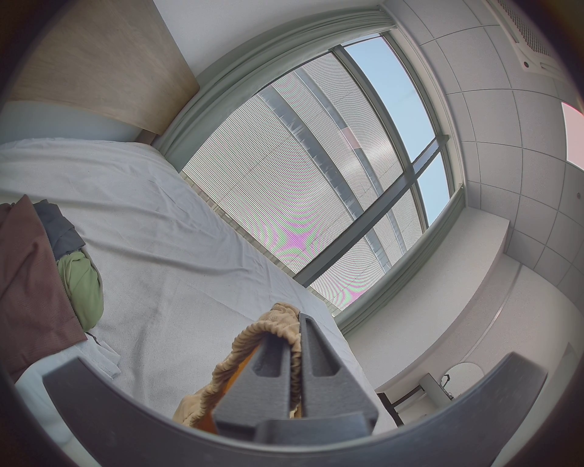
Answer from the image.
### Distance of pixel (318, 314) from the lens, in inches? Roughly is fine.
44

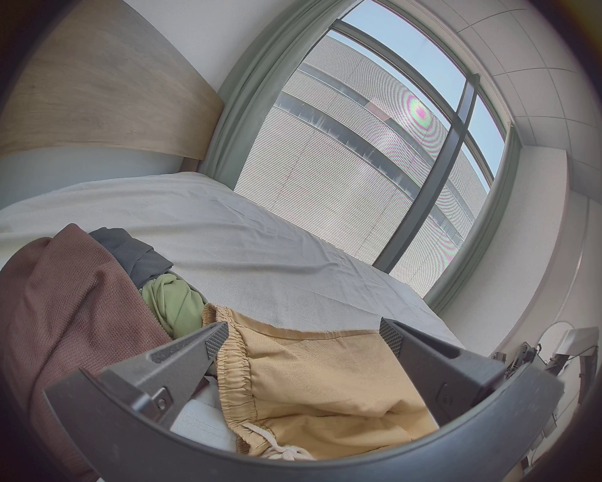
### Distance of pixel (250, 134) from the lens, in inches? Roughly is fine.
33

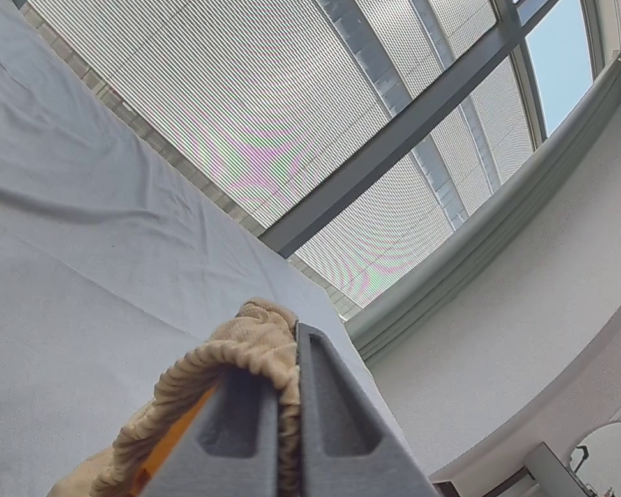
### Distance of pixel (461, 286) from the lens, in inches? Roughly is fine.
77

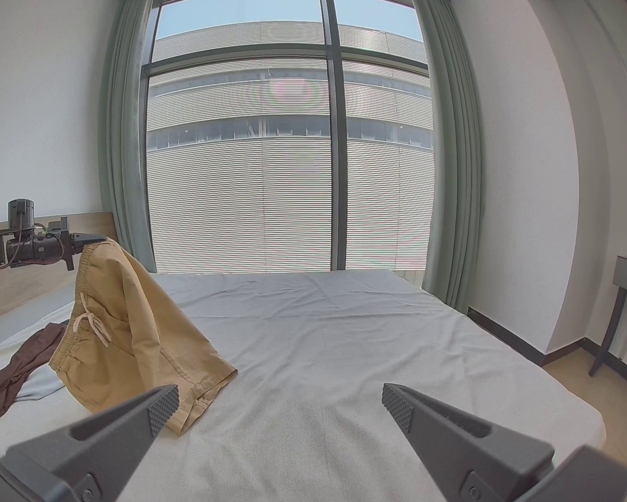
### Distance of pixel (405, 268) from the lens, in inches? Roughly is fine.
64

